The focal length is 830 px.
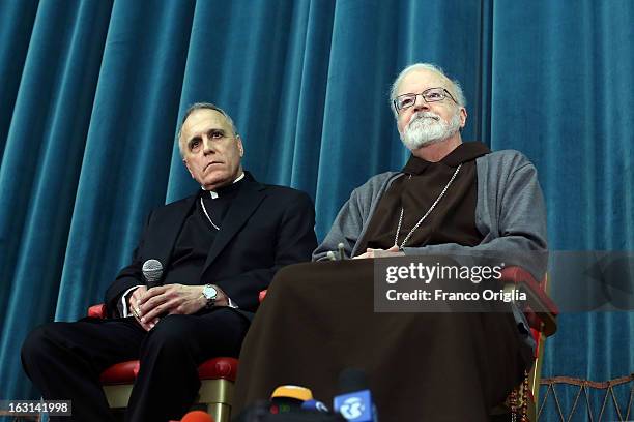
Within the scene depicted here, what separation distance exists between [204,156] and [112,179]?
761mm

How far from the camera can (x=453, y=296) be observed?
187 cm

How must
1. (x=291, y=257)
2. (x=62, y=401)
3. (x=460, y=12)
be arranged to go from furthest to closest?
(x=460, y=12), (x=291, y=257), (x=62, y=401)

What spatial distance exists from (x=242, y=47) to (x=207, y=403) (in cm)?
195

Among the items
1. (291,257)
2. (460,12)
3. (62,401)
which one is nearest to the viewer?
(62,401)

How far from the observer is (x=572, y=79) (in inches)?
123

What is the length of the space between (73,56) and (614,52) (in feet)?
7.71

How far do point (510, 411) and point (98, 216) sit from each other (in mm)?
2105

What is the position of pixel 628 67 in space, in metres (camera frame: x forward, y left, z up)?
(3.00, -1.12, 0.52)

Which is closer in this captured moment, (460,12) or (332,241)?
(332,241)

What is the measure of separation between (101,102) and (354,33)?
117cm

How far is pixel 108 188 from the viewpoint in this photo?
142 inches

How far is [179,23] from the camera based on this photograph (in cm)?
387

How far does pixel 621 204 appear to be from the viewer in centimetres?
288

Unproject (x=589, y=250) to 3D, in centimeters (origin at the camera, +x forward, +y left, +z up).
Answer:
(289, -94, -14)

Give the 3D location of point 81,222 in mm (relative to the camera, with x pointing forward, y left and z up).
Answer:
(3477, 981, -50)

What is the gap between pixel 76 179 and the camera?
147 inches

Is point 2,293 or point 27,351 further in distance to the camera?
point 2,293

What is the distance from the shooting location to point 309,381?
1881 millimetres

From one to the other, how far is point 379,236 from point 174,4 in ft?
6.19

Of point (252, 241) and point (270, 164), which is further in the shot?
point (270, 164)

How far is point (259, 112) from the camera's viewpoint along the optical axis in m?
3.57

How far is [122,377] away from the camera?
2371mm
